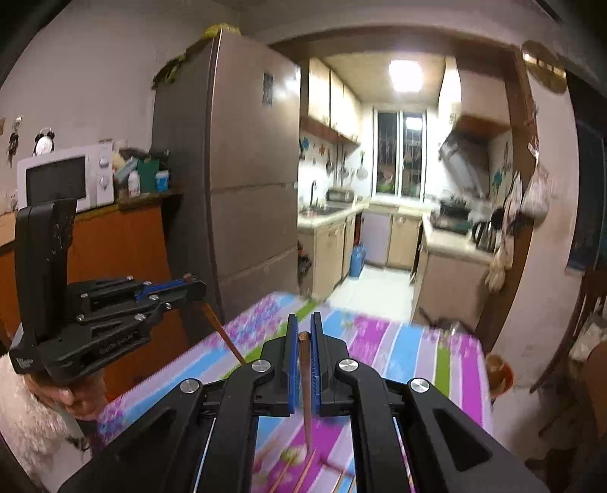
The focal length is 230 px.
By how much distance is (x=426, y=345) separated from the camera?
0.580m

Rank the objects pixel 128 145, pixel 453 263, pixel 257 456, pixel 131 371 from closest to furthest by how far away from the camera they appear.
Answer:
pixel 257 456 < pixel 131 371 < pixel 128 145 < pixel 453 263

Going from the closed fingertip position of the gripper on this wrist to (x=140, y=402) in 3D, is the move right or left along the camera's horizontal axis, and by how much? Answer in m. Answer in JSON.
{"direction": "left", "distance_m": 0.367}

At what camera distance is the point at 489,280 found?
1.053m

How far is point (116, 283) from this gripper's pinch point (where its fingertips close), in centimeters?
17.0

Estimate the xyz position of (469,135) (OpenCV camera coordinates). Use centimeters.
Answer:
(140.0, -102.8, 138.0)

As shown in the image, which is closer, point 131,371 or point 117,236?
point 117,236

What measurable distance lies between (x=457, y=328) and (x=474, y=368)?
101.4 centimetres

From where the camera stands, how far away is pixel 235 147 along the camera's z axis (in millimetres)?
797

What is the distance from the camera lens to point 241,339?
0.625 meters

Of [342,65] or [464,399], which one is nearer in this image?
[464,399]

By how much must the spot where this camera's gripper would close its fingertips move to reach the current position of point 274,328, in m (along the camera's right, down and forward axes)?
(-0.084, 0.175, 0.549)

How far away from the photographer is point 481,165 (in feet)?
4.689

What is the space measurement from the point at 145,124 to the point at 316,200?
2.139 m

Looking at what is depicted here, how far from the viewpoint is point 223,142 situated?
29.15 inches

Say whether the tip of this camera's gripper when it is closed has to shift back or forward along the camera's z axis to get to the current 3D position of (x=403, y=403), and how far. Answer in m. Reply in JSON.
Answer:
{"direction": "back", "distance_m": 0.067}

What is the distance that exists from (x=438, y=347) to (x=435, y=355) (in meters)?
0.043

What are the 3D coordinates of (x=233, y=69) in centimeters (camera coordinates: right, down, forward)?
(-26.4, -73.0, 65.4)

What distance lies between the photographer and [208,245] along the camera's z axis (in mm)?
853

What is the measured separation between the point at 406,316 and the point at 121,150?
236.8 centimetres

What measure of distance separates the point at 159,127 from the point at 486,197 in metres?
2.376

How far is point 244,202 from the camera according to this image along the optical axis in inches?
35.81

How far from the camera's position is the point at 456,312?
4.417 ft

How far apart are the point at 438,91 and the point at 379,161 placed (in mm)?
1438

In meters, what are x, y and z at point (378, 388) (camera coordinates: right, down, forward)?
(0.025, 0.044, 0.067)

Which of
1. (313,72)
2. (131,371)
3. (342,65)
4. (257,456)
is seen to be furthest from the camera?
(342,65)

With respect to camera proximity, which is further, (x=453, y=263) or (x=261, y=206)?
(x=453, y=263)
